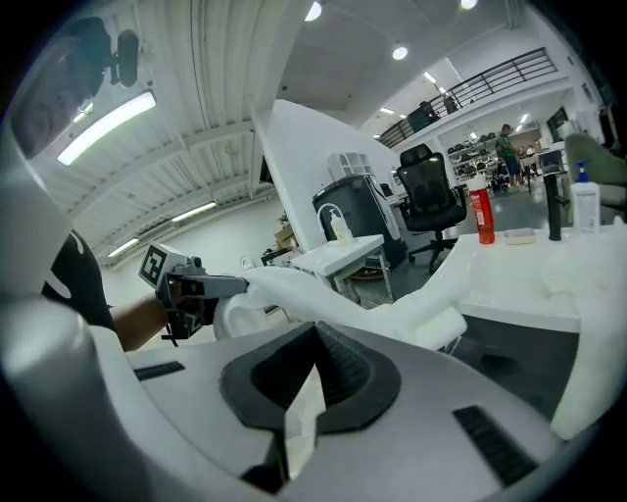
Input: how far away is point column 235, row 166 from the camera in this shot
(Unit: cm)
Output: 272.6
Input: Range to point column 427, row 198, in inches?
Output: 50.1
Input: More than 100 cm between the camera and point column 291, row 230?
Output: Yes
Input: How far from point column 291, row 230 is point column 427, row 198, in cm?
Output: 229.6
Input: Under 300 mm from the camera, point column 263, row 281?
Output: Yes
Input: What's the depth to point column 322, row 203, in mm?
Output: 1564
